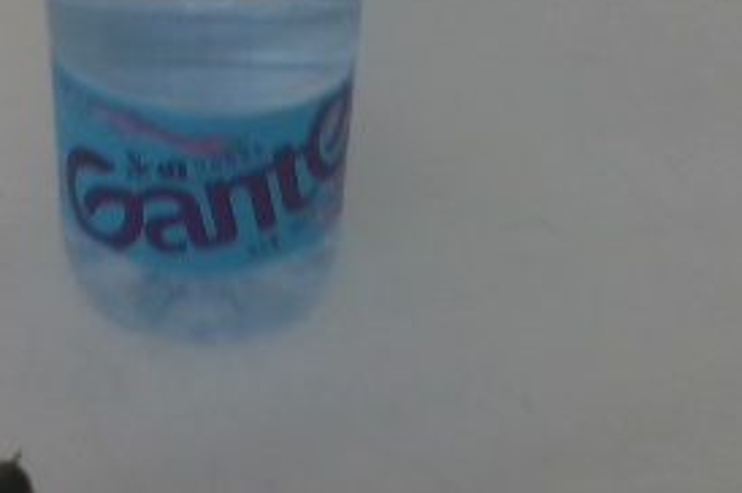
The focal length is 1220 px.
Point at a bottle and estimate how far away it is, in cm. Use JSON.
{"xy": [201, 123], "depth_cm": 23.9}
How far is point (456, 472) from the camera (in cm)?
25.3
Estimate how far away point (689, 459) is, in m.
0.263
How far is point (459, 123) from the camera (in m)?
0.370
